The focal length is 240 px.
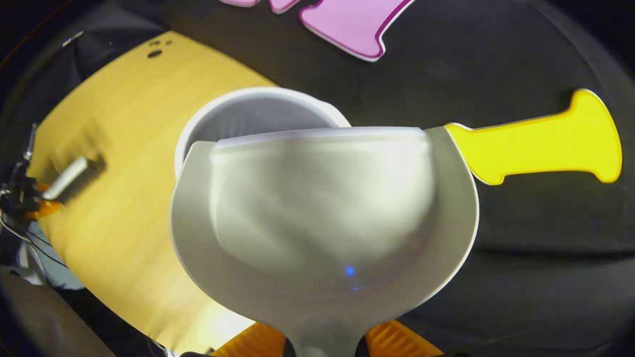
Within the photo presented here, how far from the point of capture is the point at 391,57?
0.273 metres

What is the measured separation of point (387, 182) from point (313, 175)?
55 mm

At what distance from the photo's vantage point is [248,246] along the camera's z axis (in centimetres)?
15.6

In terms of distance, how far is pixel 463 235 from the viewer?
118 millimetres

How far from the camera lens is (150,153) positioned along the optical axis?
0.335m

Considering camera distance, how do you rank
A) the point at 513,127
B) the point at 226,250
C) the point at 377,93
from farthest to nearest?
1. the point at 377,93
2. the point at 513,127
3. the point at 226,250

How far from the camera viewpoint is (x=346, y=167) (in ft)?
0.555

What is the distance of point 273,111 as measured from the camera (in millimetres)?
320

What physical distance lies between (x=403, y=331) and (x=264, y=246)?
0.374ft

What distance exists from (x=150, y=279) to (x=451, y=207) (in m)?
0.542

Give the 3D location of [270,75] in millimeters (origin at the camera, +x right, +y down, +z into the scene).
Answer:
(-104, -263, 458)

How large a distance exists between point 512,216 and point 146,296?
804mm

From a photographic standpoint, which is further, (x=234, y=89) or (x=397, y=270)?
(x=234, y=89)

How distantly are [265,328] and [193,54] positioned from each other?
61.5 centimetres

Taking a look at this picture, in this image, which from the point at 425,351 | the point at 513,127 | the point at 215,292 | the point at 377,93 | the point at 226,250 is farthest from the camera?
the point at 377,93

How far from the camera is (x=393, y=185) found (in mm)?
165

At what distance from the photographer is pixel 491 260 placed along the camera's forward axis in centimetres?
41.1

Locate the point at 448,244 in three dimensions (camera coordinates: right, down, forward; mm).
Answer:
(86, 46, 125)

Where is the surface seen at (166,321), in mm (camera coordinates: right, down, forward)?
(-342, 335, 323)

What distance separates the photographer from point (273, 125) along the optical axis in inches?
13.54

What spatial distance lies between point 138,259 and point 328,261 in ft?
1.470

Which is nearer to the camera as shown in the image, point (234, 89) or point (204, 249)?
point (204, 249)
